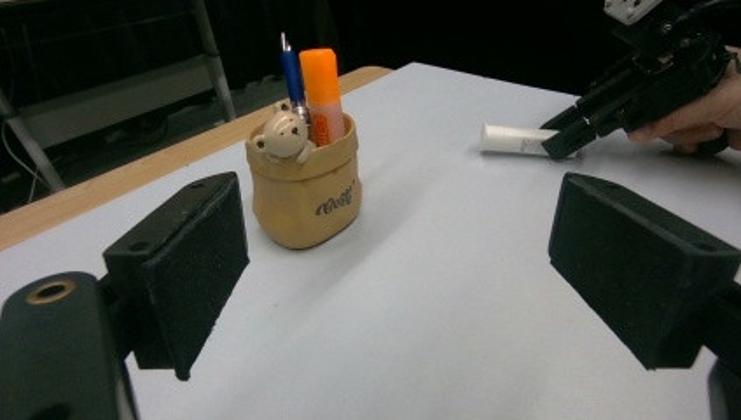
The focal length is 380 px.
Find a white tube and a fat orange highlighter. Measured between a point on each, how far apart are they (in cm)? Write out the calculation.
White tube: at (516, 140), depth ≈ 36.5 cm
Fat orange highlighter: at (317, 58), depth ≈ 25.6 cm
Gap across the image ≈ 18.0 cm
Depth gap = 36.5 - 25.6 = 10.9 cm
Distance = sqrt(gap across the image^2 + depth gap^2) = sqrt(18.0^2 + 10.9^2) = 21.0 cm
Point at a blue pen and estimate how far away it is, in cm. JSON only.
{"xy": [292, 69], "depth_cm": 28.2}
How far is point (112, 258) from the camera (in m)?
0.064
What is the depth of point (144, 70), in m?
1.806
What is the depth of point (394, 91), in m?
0.530
